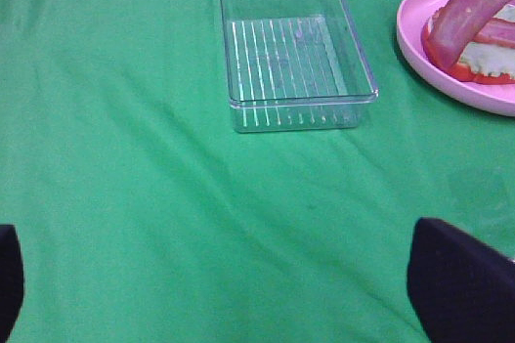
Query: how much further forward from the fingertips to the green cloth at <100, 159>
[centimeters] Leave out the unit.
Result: 30.4
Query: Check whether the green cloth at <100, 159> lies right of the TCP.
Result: no
